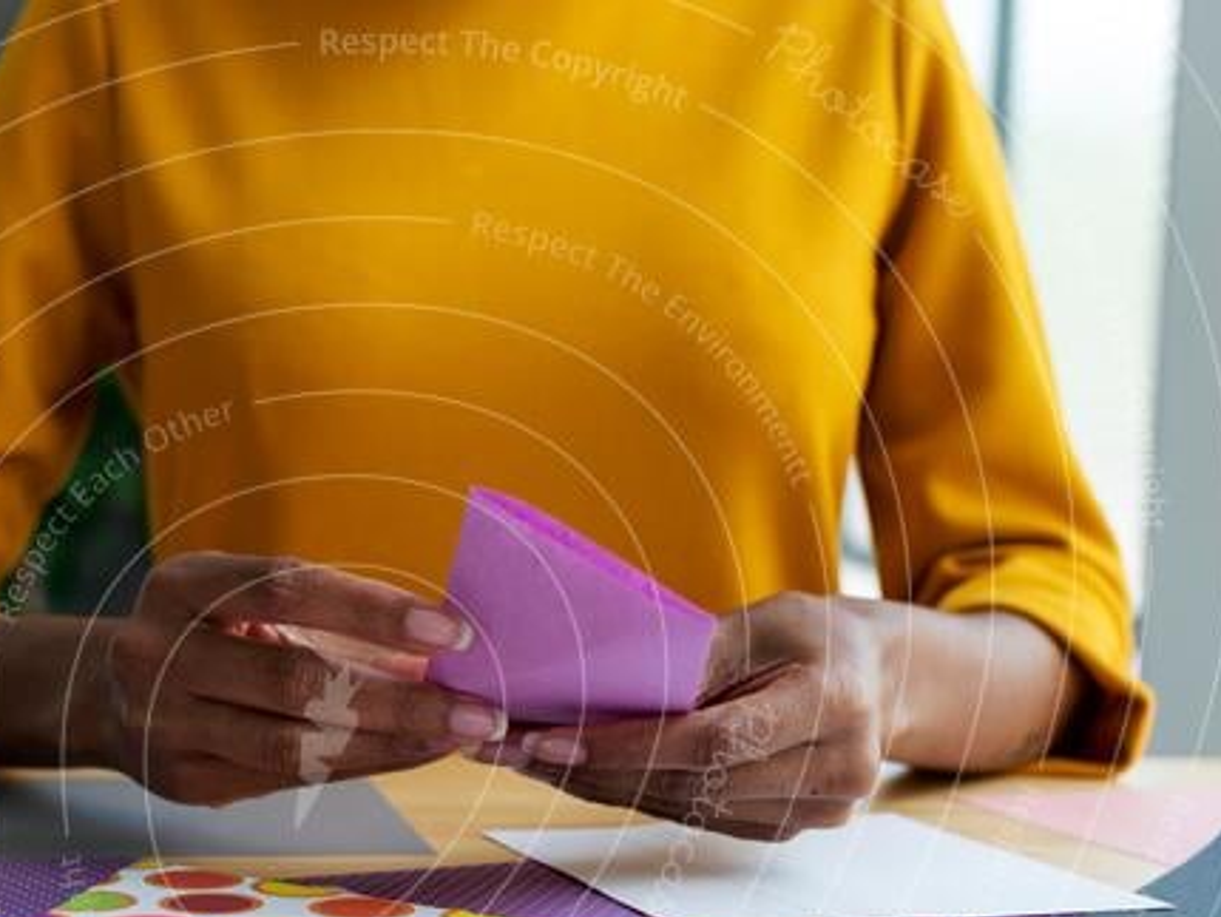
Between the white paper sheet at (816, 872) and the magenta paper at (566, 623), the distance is 10 centimetres.
